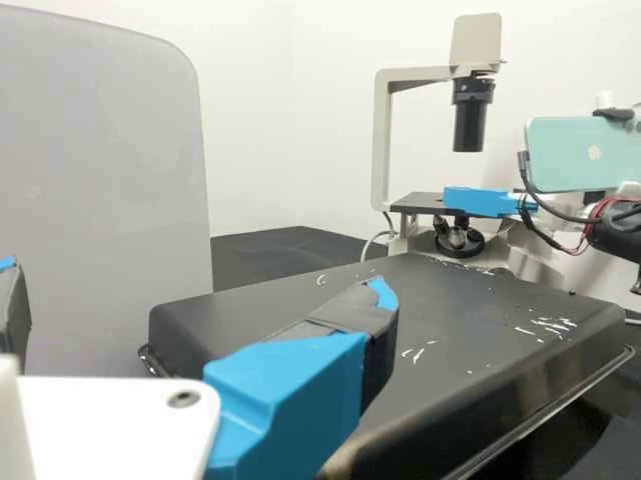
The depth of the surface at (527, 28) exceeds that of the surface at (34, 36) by 43.6 centimetres.
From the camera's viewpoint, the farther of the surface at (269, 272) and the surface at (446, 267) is the surface at (269, 272).
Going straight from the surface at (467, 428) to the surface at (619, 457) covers 15.1 centimetres.
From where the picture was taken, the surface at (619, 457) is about 31.7 centimetres away.
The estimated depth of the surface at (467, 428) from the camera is 25.1 centimetres.
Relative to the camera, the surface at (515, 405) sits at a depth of 28.0 centimetres.
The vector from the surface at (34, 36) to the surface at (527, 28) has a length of 72.1 centimetres.
